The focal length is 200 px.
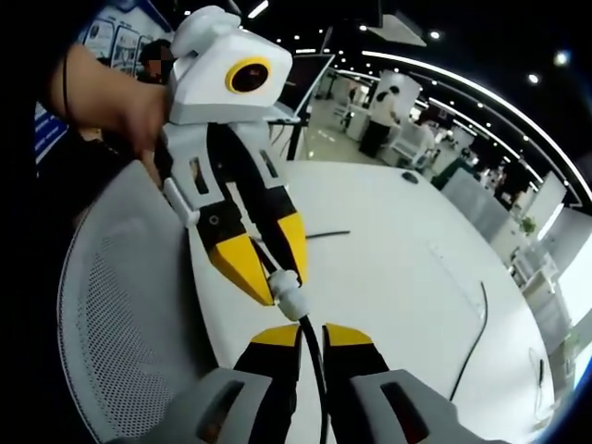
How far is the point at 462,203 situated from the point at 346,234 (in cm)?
93.1

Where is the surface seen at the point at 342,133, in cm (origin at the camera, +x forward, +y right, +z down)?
(401.4, 85.6, -219.9)

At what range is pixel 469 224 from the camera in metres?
0.785

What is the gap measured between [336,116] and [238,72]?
4.932 meters

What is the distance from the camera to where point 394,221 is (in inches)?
21.40

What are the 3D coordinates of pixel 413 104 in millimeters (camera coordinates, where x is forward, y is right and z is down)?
(3977, 3018, -3477)

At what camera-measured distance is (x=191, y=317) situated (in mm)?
232

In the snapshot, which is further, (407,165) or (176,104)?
(407,165)

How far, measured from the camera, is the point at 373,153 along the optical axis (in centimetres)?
330.3

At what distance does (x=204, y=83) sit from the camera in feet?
0.243

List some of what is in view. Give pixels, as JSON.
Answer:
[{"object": "cable gland", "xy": [288, 298]}]

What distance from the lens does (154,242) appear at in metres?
0.238

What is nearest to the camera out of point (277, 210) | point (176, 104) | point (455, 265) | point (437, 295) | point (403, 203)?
point (176, 104)

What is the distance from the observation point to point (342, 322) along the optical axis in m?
0.284

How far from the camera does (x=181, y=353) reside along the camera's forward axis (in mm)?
183

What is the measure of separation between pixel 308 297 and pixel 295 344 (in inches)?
9.14

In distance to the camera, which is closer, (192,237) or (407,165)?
(192,237)

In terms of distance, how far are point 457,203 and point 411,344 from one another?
99.5 centimetres
